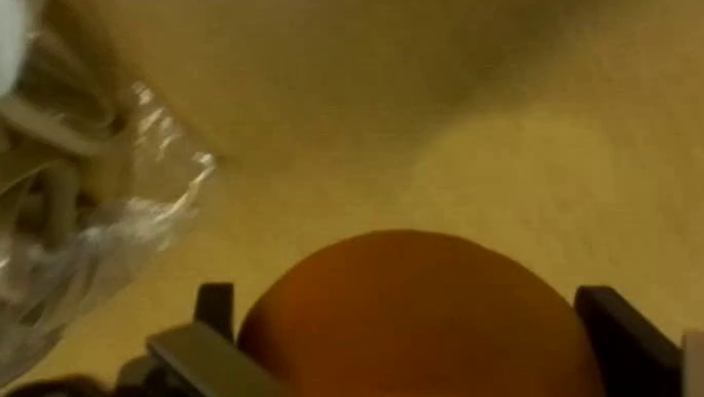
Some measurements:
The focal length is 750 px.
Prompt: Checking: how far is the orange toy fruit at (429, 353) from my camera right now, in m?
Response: 0.126 metres

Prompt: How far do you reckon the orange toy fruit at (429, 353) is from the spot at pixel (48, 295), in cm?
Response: 17.5 centimetres

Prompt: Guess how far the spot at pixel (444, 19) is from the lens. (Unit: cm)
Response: 21.9 centimetres

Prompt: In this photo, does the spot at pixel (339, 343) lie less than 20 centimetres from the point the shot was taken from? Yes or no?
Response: Yes

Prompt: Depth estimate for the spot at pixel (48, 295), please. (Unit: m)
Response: 0.254 metres

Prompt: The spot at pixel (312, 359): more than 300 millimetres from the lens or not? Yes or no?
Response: No

